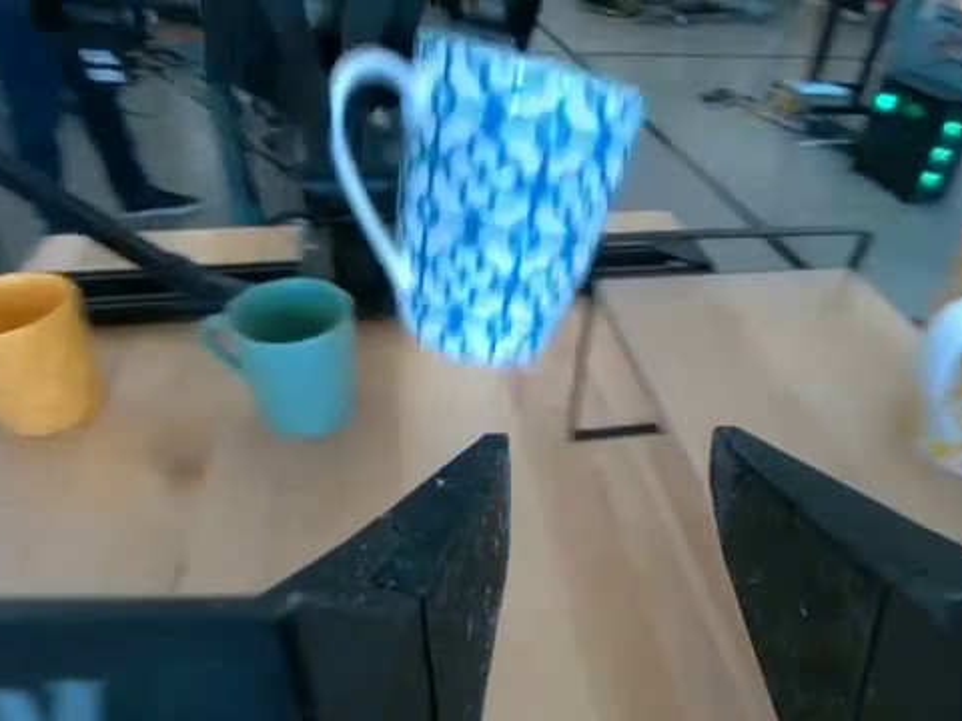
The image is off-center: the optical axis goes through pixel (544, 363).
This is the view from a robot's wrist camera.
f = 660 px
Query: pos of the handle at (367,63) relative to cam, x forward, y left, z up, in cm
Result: [21.3, 5.8, 9.7]
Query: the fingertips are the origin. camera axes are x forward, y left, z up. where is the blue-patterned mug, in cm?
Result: [9.9, 1.7, 9.3]
